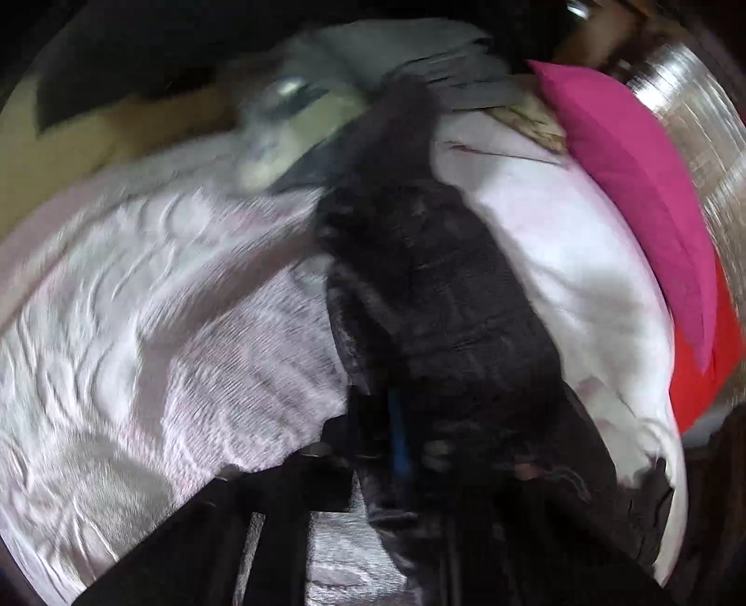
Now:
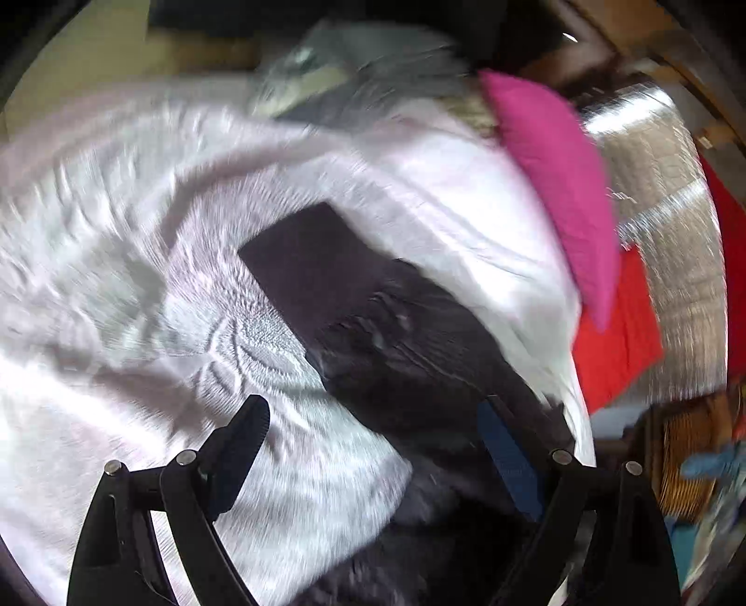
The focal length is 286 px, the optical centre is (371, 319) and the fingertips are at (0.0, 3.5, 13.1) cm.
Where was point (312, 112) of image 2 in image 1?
[328, 166]
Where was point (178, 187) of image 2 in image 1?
[142, 348]
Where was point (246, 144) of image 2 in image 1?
[236, 244]
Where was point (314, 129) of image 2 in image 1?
[334, 193]
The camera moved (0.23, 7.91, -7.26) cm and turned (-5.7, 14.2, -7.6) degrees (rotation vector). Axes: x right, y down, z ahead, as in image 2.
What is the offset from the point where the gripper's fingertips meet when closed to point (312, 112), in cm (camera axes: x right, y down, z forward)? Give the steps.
Match in image 1: (328, 166)
Lens distortion: too large to triangulate
Depth by eye ≈ 22.0 cm
Right of the camera ≈ -5.8 cm
Down from the camera ≈ -20.1 cm
From the fingertips = (right, down, depth) − fingertips = (-5.8, -20.1, 22.0) − (0.0, 3.5, 13.1) = (-5.8, -23.6, 8.9) cm
If I closed now, would that point be between the fingertips? no
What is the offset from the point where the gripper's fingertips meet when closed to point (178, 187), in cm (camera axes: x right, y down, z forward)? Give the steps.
Match in image 1: (142, 348)
Lens distortion: significant, but it mostly cancels in the depth
With the camera's turn undone = (142, 348) rotated by (5.7, -14.2, 7.6) degrees = (-7, 279)
Shift in x = -7 − 178 = -185 px
Pixels from centre = -7 − 371 = -378 px
Depth = (focal length × move right − pixels from centre × move ahead) / shift = (286 × 0.23 − (-378) × (-7.26)) / (-185) = (65.78 − 2744.28) / (-185) = -2678.5 / (-185) = 14.5 cm
Right of the camera ≈ -13.0 cm
Down from the camera ≈ -8.9 cm
From the fingertips = (right, down, depth) − fingertips = (-13.0, -8.9, 14.5) − (0.0, 3.5, 13.1) = (-13.0, -12.4, 1.4) cm
If I closed now, would that point be between the fingertips? no
